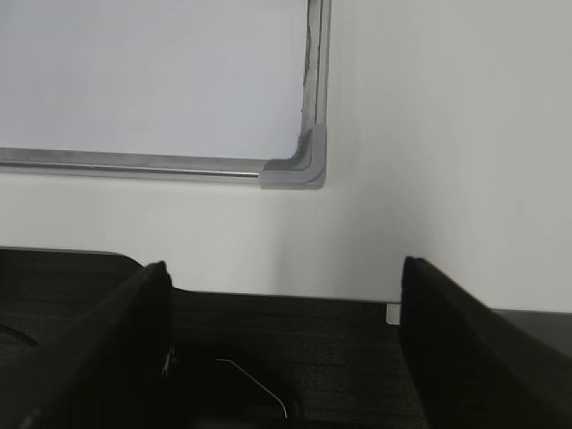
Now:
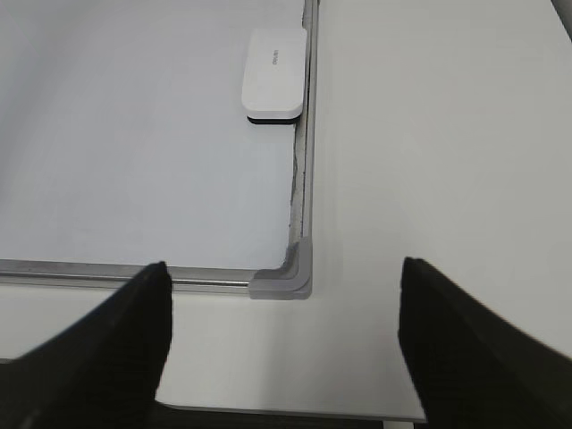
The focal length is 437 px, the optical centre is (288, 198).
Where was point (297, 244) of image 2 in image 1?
[310, 132]
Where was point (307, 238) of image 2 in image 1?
[322, 125]
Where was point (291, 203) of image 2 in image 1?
[304, 84]
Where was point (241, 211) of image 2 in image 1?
[248, 94]
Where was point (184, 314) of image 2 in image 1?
[193, 204]
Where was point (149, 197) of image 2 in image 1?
[146, 77]
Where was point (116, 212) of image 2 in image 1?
[111, 94]
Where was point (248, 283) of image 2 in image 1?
[259, 174]
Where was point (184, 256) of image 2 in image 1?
[189, 144]
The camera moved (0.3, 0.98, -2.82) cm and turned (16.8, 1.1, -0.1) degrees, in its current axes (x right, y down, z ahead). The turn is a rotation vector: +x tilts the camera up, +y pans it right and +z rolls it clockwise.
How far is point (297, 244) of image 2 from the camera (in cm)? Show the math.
In image 1: (310, 132)
Lens distortion: small
Without the rotation = (310, 132) rotated by (-16.8, -1.1, 0.1) degrees = (302, 261)
Shift in y = 261 - 244 = 17 px
Pixels from centre = 261 - 198 = 63 px
Depth = (focal length × move down - pixels from centre × move ahead) / shift = (437 × 0.98 - 63 × (-2.82)) / 17 = (428.26 - (-177.66)) / 17 = 605.92 / 17 = 35.6 cm
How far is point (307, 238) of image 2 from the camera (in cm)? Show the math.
In image 1: (322, 125)
Lens distortion: small
Without the rotation = (322, 125) rotated by (-16.8, -1.1, 0.1) degrees = (313, 254)
Shift in y = 254 - 238 = 16 px
Pixels from centre = 254 - 198 = 56 px
Depth = (focal length × move down - pixels from centre × move ahead) / shift = (437 × 0.98 - 56 × (-2.82)) / 16 = (428.26 - (-157.92)) / 16 = 586.18 / 16 = 36.6 cm
